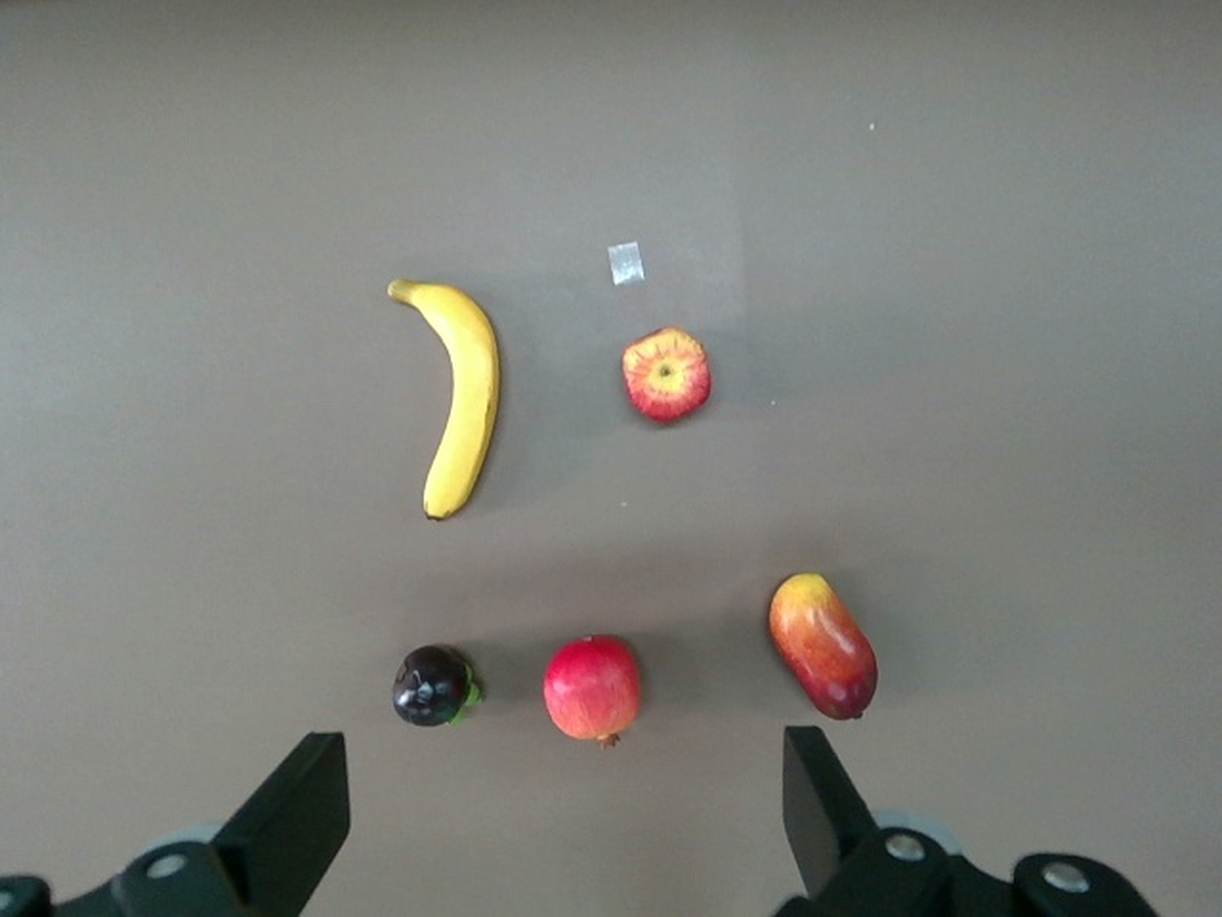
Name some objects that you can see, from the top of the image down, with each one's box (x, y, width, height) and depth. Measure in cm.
1. silver tape piece: [607, 241, 38, 46]; 58.4 cm
2. yellow banana: [388, 279, 112, 241]; 56.5 cm
3. red apple: [622, 327, 90, 95]; 53.5 cm
4. red apple: [769, 573, 109, 147]; 56.1 cm
5. red apple: [544, 634, 96, 113]; 55.7 cm

